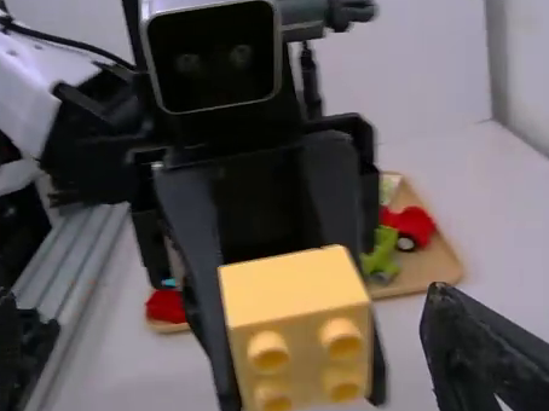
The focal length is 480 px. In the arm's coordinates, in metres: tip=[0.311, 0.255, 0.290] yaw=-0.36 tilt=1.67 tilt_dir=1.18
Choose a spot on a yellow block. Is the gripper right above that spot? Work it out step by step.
Yellow block: pixel (299, 325)
Going straight down, the gripper lands at: (234, 361)
Error right in the picture ≈ 0.014 m
Error up in the picture ≈ 0.004 m
Picture right, in the arm's axes = (cos(yaw), sin(yaw)) = (cos(-0.36), sin(-0.36)) = (0.936, -0.352)
Picture up, in the arm's axes = (-sin(yaw), cos(yaw)) = (0.352, 0.936)
Move = error right × picture right + error up × picture up = 0.014 × (0.936, -0.352) + 0.004 × (0.352, 0.936) = (0.015, -0.001) m
Goal = tip + move = (0.311, 0.255) + (0.015, -0.001) = (0.326, 0.254) m
Distance to move = √(0.015² + (-0.001)²) = 0.015 m
Lined up (within 0.02 m)? 0.015 < 0.02, so yes
